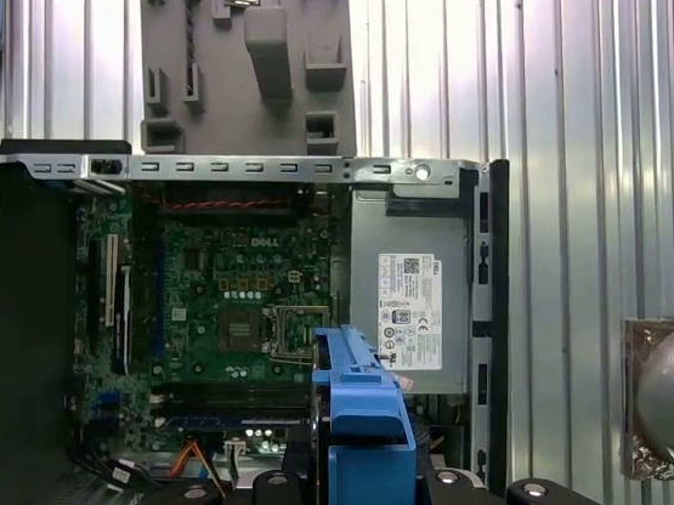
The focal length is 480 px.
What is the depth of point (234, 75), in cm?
47.5
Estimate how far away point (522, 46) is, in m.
0.494
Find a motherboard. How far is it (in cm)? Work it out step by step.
Position in the image: (202, 304)
Edges: (76, 319), (326, 326)
Apparent size = √((326 - 76)² + (326 - 319)²) = 250 px
Actual size ≈ 23.8 cm
Depth = focal length · actual size / apparent size = 480 · 23.8 / 250 = 45.7 cm
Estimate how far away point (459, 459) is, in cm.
32.0
